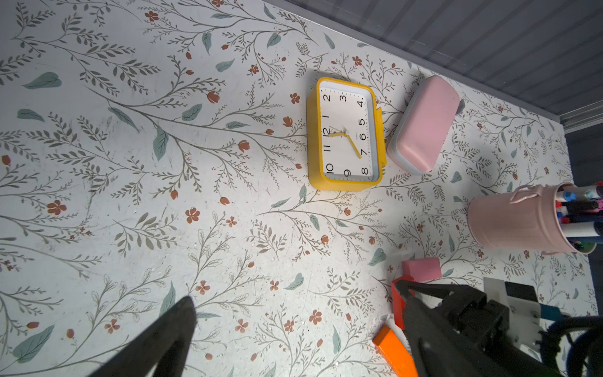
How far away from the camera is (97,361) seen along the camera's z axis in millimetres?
205

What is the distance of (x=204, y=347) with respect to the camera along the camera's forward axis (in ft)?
0.77

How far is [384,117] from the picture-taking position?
369 millimetres

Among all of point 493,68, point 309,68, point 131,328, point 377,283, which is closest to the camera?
point 131,328

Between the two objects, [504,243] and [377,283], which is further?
[504,243]

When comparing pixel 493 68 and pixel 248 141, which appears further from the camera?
pixel 493 68

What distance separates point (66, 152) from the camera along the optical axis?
0.747 ft

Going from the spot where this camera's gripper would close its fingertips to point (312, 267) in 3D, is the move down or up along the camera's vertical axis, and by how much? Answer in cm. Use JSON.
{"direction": "down", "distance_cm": 4.8}

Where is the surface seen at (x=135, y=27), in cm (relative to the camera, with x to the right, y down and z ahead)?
(-21.3, -19.4, 27.2)

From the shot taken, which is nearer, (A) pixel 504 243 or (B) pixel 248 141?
(B) pixel 248 141

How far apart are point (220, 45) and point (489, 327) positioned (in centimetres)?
42.4

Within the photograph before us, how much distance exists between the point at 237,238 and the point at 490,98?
0.60 metres

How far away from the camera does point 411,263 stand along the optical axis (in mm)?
314

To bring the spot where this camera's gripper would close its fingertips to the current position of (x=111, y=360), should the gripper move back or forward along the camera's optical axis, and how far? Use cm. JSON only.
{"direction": "back", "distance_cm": 3.3}

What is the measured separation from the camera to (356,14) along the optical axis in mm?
390

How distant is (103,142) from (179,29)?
0.17 meters

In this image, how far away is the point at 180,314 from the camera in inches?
3.33

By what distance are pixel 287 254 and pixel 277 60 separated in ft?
0.89

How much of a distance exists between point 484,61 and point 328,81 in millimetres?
400

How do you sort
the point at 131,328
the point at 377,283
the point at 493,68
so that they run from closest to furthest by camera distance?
1. the point at 131,328
2. the point at 377,283
3. the point at 493,68

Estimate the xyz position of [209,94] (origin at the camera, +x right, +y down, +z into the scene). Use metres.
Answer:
(-0.123, -0.120, 0.285)

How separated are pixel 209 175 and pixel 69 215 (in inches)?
5.53

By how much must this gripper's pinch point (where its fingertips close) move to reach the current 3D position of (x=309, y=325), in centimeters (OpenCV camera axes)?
(1.0, 11.3, 17.5)

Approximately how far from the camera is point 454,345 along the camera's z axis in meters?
0.07

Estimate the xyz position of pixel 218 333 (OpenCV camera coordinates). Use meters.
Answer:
(-0.094, 0.154, 0.239)

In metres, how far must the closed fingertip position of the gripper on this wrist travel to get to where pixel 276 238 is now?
0.18

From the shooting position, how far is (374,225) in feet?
1.06
